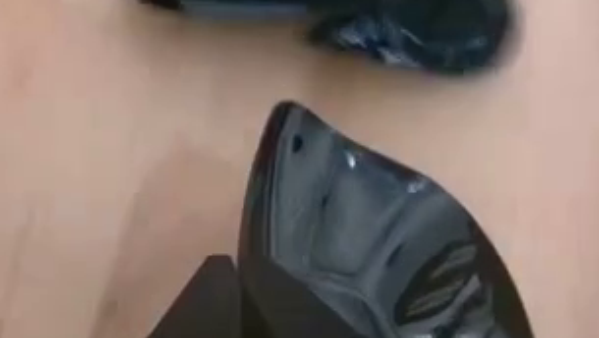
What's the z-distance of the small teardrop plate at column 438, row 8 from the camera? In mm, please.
239 mm
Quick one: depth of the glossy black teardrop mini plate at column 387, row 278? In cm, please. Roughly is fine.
16 cm
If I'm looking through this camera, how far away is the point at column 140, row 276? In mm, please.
192 mm
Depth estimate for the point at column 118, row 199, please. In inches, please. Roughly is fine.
8 in
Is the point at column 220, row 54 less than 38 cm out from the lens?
yep
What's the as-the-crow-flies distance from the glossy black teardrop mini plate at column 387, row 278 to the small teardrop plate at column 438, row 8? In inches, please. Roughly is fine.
5 in
